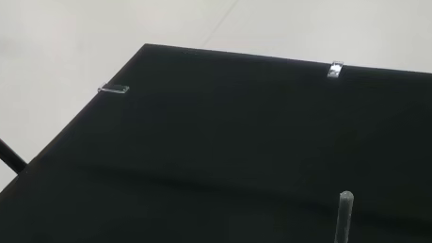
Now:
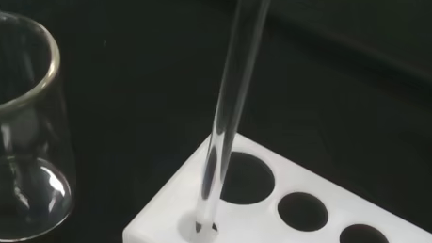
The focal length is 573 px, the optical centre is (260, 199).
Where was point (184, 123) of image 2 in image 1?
out of view
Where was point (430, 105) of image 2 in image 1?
[425, 232]
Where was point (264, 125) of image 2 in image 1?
out of view
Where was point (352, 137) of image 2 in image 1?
out of view
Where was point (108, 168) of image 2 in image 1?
out of view
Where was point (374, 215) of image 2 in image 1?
out of view
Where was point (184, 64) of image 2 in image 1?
out of view
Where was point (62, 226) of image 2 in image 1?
out of view
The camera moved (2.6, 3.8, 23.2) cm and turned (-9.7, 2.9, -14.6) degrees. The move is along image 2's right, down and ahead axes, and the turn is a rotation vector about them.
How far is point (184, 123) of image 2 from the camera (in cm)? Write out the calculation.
Match in image 1: out of view, so can't triangulate
Depth ~ 37.3 cm
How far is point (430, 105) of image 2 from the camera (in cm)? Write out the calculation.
Match in image 1: (425, 232)
Lens distortion: small
With the camera's turn undone = (425, 232) rotated by (9.7, -2.9, 14.6) degrees = (393, 172)
Parallax in y = 172 - 105 = 67 px
Pixels from centre = 172 - 199 = -27 px
Depth = (focal length * move down - pixels from centre * move ahead) / parallax = (573 * 3.8 - (-27) * 23.2) / 67 = (2177.4 - (-626.4)) / 67 = 2803.8 / 67 = 41.8 cm
